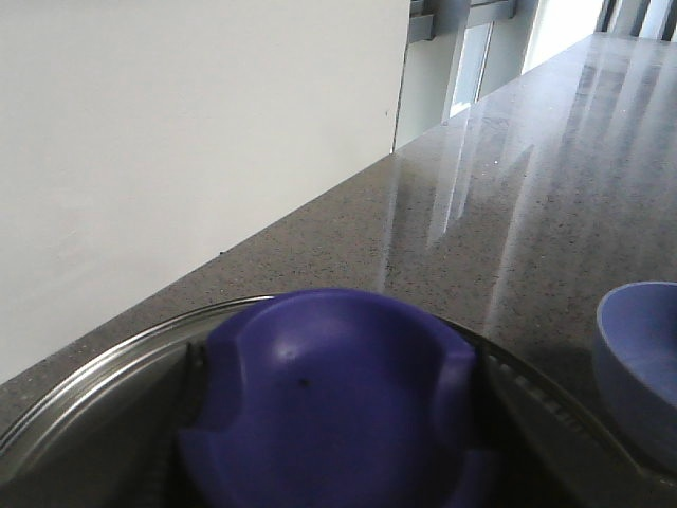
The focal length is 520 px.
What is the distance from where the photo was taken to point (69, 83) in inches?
12.31

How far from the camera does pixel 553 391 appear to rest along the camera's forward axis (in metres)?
0.166

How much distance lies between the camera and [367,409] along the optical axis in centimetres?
10.2

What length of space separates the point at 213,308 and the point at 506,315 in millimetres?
305

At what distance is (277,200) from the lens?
1.746 feet

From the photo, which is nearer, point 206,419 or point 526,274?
point 206,419

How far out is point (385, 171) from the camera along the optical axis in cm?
67.7

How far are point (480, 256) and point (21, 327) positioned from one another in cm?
39.1

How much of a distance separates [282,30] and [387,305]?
0.400 metres

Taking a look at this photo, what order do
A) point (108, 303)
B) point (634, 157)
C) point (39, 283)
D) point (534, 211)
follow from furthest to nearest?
point (634, 157)
point (534, 211)
point (108, 303)
point (39, 283)

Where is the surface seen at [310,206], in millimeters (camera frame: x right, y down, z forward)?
(-32, -29, 579)

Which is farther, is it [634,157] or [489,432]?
[634,157]

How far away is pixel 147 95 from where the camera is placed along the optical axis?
360 mm

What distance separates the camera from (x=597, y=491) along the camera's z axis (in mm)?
61

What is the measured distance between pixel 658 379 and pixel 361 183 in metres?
0.377

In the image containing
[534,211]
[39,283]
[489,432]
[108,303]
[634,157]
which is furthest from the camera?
[634,157]

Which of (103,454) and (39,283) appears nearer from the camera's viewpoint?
(103,454)

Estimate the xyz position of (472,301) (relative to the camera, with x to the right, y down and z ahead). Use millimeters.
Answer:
(116, 59, 455)

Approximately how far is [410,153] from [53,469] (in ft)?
2.312

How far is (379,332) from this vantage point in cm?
11.3

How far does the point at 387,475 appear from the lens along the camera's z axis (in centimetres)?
9.1

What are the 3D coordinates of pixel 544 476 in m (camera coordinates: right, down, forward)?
(0.026, 0.031, 0.067)

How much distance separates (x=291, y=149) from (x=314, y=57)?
0.301 ft
